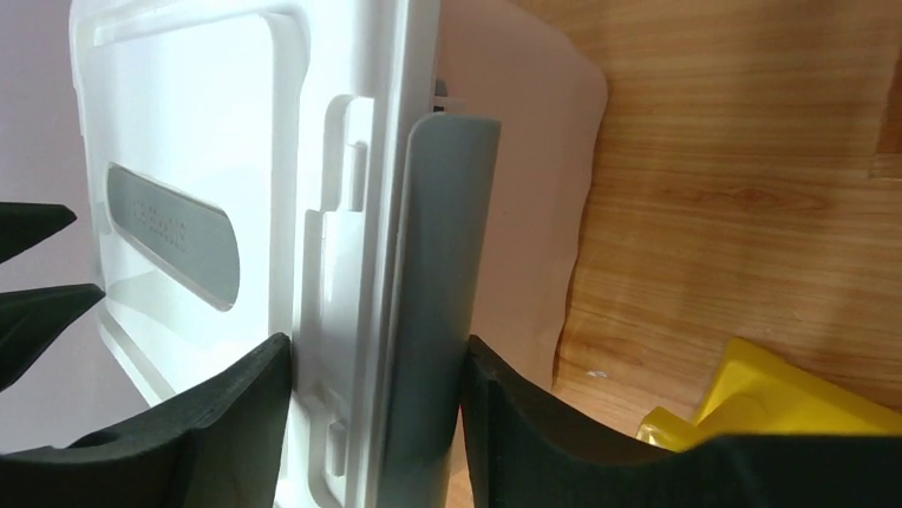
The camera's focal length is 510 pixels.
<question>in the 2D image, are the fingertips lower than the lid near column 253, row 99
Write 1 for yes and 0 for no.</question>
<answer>1</answer>
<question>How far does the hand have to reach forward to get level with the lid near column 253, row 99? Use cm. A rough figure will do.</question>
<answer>4</answer>
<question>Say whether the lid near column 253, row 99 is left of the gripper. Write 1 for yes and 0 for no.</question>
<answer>1</answer>
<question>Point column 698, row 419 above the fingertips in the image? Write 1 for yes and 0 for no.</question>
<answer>0</answer>
